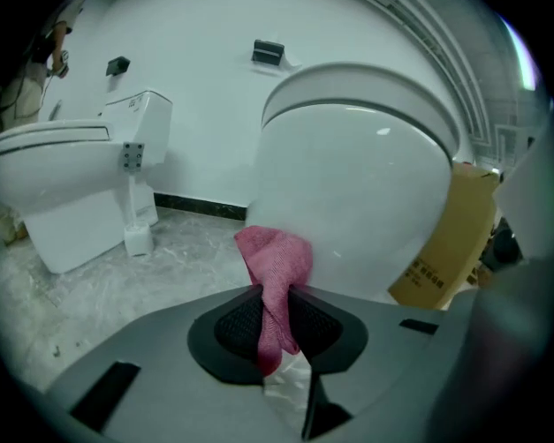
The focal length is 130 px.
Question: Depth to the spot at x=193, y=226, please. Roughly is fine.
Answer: 648 millimetres

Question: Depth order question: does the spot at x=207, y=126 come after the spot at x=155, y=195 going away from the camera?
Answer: no

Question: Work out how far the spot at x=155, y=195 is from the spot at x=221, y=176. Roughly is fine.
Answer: 487 millimetres

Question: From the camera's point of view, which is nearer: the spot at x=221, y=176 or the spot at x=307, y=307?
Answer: the spot at x=307, y=307

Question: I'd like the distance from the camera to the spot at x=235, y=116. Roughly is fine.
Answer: 609 millimetres

